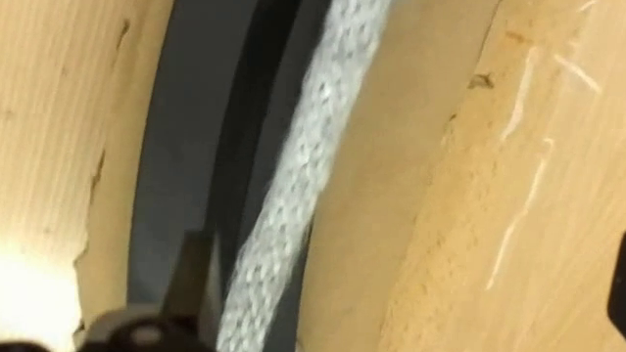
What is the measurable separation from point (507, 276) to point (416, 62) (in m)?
0.14

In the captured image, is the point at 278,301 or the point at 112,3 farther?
the point at 112,3

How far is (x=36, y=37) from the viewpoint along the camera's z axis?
304 mm

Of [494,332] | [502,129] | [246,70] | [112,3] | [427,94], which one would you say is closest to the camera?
[246,70]

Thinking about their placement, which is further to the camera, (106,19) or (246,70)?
(106,19)

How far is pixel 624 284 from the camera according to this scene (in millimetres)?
159

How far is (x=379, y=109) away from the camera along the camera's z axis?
10.46 inches

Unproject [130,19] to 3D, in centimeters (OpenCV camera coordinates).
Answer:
(-6.3, -5.4, 25.1)

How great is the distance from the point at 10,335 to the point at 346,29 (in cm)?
23.1

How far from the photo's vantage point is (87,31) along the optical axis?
30.5cm

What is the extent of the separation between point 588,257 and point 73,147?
0.25 m

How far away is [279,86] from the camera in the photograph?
9.50 inches

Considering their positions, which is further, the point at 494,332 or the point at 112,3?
the point at 494,332

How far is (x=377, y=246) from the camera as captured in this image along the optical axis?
28.1cm

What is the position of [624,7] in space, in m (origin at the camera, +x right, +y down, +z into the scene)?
(0.135, -0.073, 0.317)

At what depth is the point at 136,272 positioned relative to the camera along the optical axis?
25.4cm

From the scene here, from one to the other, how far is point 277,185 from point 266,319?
0.05m

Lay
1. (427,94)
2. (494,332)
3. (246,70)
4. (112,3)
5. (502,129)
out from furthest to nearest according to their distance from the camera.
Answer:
(494,332) > (502,129) > (112,3) > (427,94) > (246,70)

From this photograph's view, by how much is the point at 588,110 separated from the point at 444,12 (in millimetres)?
109

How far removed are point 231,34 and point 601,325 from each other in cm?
24.4

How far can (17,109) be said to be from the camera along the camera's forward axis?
311 mm

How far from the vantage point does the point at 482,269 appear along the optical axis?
34.7 centimetres

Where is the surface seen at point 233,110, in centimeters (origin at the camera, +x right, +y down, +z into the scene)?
(-2.7, -2.2, 24.2)
